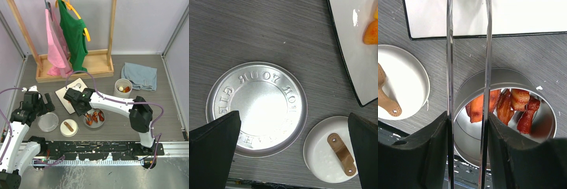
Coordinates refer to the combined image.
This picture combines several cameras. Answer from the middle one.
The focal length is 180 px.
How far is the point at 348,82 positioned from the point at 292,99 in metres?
0.093

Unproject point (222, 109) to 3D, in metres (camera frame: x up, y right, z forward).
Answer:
(-0.021, -0.084, 0.262)

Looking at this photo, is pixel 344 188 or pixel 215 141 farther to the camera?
pixel 344 188

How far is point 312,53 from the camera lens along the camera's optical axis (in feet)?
0.867

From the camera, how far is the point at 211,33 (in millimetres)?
241

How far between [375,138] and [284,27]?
0.201m

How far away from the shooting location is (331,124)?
27.1 centimetres

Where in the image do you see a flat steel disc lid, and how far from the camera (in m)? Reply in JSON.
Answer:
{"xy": [256, 108], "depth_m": 0.268}

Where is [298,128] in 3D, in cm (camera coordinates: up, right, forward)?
(-5.3, 2.3, 28.2)

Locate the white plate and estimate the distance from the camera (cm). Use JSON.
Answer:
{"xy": [367, 75], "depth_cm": 26.5}

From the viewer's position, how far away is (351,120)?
0.444 ft

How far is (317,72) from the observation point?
271 mm

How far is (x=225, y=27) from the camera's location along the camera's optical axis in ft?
0.795

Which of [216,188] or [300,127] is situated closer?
[216,188]

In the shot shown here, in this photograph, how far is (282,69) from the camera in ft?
0.851

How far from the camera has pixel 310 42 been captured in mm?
261

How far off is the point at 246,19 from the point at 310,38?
0.297 ft

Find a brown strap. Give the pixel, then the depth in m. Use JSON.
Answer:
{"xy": [334, 148], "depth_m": 0.268}

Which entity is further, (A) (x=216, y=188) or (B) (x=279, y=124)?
(B) (x=279, y=124)

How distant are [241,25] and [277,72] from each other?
78mm
